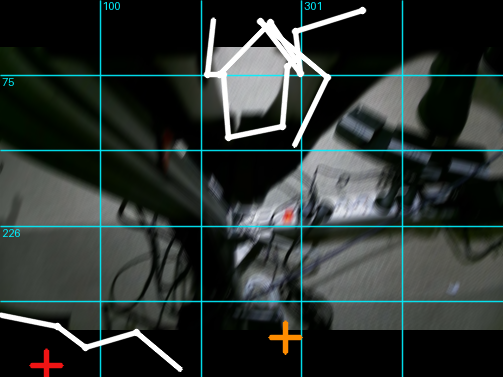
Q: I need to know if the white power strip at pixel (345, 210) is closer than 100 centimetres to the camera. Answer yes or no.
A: yes
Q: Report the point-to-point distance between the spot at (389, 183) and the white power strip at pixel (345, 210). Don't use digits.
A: fourteen centimetres
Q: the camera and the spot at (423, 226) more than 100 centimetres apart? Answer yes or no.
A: no
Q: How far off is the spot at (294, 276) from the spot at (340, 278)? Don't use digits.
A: ten centimetres
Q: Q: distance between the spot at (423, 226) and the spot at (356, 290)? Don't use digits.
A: twenty-two centimetres
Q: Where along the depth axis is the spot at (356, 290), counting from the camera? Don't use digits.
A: forty-six centimetres
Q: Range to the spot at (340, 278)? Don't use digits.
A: forty-seven centimetres
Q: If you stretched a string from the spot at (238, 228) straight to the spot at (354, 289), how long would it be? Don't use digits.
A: twenty-eight centimetres
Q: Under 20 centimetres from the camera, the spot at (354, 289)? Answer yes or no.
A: no
